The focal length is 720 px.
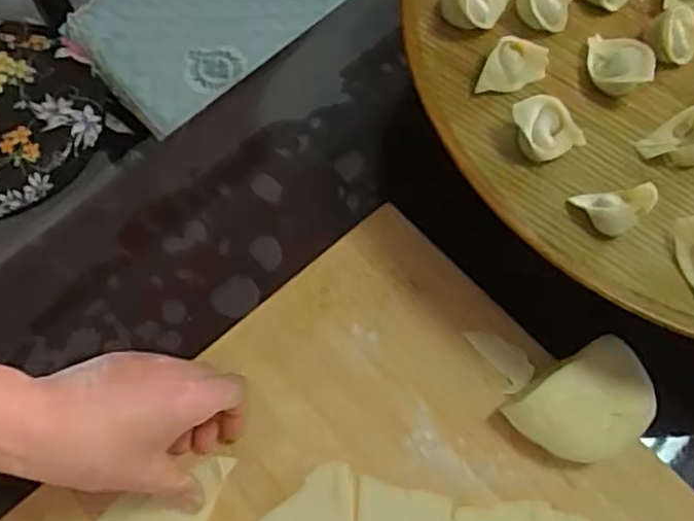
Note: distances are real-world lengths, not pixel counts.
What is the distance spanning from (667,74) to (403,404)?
0.273 metres

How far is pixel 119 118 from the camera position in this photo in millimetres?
1015

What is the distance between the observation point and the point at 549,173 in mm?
428

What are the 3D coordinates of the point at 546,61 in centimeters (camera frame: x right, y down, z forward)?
(12.6, -12.6, 45.3)

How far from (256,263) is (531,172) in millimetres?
214

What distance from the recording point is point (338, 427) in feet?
1.541

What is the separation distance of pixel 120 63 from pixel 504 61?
686 millimetres

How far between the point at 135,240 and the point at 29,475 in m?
0.226

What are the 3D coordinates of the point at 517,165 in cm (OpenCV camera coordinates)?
(10.3, -5.7, 43.2)

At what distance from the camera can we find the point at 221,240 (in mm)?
546

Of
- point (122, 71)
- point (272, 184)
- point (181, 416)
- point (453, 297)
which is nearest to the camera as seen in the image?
point (181, 416)

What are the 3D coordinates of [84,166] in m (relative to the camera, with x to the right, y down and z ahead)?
(-0.334, -0.120, 0.913)

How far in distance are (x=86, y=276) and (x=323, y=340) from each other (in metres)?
0.183

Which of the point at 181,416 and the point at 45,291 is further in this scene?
the point at 45,291

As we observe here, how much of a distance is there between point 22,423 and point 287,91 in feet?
1.168

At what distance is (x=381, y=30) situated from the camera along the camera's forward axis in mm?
622

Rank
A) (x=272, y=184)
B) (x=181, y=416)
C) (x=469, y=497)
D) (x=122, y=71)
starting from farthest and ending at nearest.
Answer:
(x=122, y=71) > (x=272, y=184) > (x=469, y=497) > (x=181, y=416)

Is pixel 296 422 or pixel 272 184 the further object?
pixel 272 184

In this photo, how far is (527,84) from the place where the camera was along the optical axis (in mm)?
451

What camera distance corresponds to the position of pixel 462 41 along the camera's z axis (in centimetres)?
46.8

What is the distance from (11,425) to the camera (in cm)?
33.9

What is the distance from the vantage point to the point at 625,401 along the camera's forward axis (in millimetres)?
443

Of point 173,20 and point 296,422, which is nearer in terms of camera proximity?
point 296,422
